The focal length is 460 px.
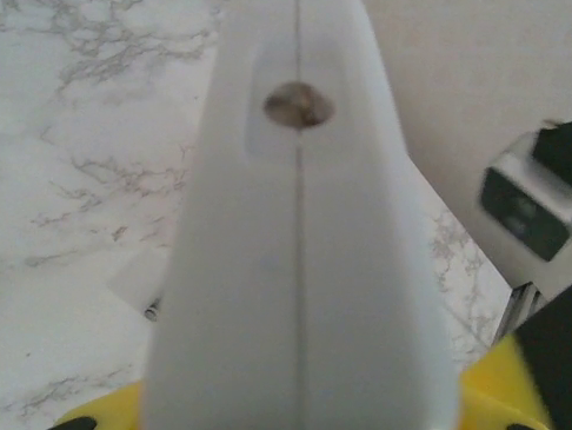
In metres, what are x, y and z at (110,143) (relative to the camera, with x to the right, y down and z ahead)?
(-0.135, -0.055, 0.358)

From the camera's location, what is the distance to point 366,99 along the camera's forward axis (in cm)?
7.8

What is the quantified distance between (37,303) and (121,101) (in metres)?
0.18

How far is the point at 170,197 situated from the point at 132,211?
0.117 feet

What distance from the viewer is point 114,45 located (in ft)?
1.36

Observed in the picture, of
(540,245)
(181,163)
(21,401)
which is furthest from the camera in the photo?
(181,163)

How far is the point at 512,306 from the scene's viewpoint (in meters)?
0.59

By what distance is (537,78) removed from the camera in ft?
1.84

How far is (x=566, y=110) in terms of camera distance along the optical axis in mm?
554

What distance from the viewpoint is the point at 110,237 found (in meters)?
0.32

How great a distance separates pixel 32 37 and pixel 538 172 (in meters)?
0.37

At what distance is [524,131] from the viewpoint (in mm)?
588

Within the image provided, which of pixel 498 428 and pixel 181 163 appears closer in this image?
pixel 498 428

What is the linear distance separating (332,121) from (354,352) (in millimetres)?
37

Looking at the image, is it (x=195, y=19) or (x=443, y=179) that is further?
(x=443, y=179)

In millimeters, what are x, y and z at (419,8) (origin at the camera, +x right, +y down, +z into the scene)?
(177, -273, 610)

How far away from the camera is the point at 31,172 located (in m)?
0.31

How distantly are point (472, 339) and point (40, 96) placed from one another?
0.47 metres

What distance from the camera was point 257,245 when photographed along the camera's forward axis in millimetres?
59

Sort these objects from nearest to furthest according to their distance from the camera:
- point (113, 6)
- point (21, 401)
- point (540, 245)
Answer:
point (540, 245)
point (21, 401)
point (113, 6)

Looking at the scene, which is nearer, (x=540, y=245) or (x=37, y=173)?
(x=540, y=245)

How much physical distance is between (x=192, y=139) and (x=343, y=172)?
360 mm

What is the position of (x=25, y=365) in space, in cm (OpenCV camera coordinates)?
(-14.3, 8.2, 25.1)
